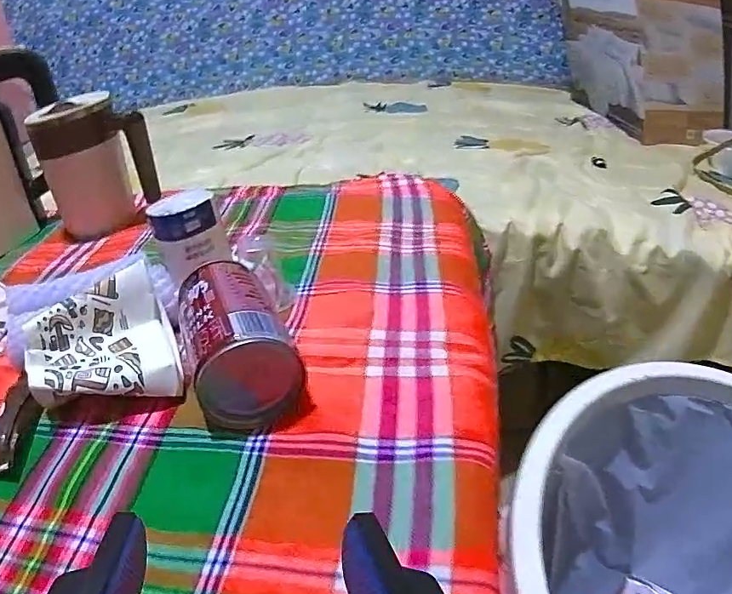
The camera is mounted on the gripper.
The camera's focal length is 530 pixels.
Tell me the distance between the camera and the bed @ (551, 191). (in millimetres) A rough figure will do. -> Approx. 712 mm
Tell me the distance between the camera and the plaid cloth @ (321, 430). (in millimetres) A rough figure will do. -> Approx. 235 mm
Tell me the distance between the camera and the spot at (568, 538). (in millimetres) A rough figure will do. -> Approx. 280 mm
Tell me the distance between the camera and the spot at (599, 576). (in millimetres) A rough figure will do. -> Approx. 289 mm
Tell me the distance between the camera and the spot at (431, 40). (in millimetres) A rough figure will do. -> Approx. 1384 mm
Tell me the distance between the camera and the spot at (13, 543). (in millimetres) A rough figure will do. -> Approx. 171 mm
